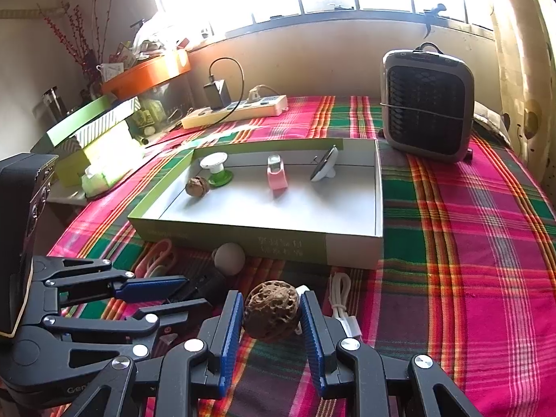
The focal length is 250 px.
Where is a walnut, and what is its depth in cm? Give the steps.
Location: (271, 317)
Opposite edges: (244, 311), (297, 311)
Size in pixels = 297 - 244 = 53 px
Actual size ≈ 2.4 cm
Depth = focal length × actual size / size in pixels = 250 × 2.4 / 53 = 11.3 cm
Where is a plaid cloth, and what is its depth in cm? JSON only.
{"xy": [460, 275], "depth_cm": 14.5}
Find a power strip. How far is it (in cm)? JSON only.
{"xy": [273, 105], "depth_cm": 44.1}
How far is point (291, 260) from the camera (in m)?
0.191
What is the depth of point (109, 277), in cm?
14.7
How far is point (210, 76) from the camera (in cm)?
47.3
